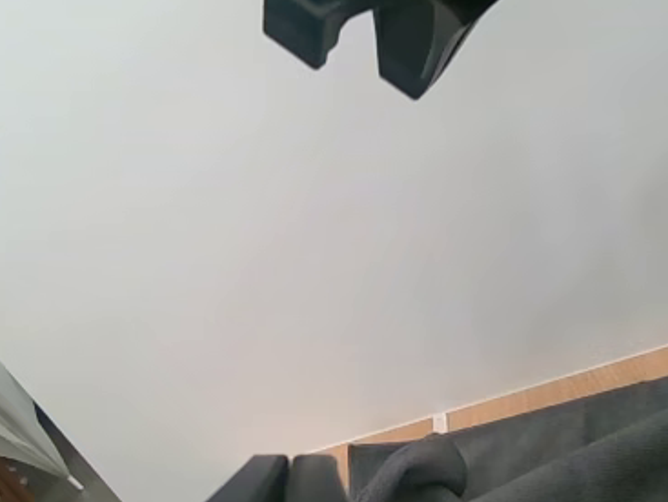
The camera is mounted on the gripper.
Depth-wise, which is further back, the spot at (587, 150) or the spot at (184, 402)?
=> the spot at (184, 402)
Depth-wise, which is further back, the spot at (20, 497) or the spot at (181, 20)?
=> the spot at (20, 497)
Depth-wise, which is further back, the spot at (139, 19) or the spot at (0, 215)?
=> the spot at (0, 215)
Depth estimate for the spot at (321, 219), please. [cm]
=> around 52.0 cm
